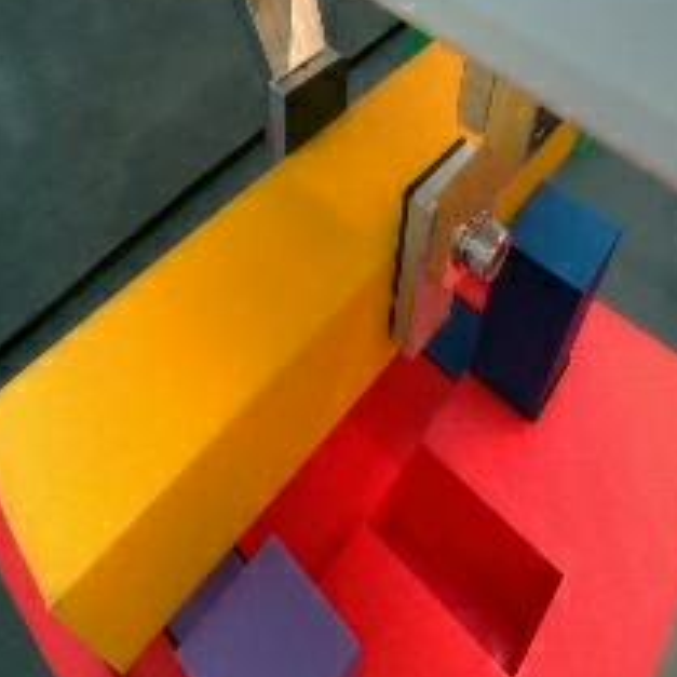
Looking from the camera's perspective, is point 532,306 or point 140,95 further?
point 140,95

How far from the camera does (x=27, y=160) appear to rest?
0.297 m

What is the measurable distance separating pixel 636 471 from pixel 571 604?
5.1 centimetres

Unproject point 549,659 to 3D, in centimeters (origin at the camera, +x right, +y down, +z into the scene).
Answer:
(6.8, 7.7, 16.0)

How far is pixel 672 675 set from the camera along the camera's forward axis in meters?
0.205

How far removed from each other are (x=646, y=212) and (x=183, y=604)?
34.9 cm

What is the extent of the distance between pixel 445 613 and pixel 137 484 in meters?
0.118

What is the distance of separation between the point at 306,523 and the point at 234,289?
10.4cm

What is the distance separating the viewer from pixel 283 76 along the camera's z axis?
129 millimetres

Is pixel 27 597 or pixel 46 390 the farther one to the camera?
pixel 27 597

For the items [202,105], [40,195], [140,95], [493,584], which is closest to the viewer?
[493,584]

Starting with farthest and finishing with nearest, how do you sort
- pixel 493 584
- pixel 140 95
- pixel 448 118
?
1. pixel 140 95
2. pixel 493 584
3. pixel 448 118

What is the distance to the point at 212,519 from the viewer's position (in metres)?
0.104

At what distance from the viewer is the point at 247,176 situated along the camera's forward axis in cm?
36.8

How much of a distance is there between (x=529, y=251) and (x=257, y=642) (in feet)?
0.406

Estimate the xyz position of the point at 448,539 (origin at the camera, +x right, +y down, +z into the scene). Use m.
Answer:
(0.047, 0.064, 0.214)

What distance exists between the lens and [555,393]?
8.23 inches

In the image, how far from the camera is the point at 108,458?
9.0 centimetres

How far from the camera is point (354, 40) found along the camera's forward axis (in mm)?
435

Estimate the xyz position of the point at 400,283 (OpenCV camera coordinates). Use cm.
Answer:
(1.4, -1.0, 12.0)

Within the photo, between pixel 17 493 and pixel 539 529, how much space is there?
163 millimetres

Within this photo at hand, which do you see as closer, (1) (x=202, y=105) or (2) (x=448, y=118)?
(2) (x=448, y=118)

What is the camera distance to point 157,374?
0.099 metres
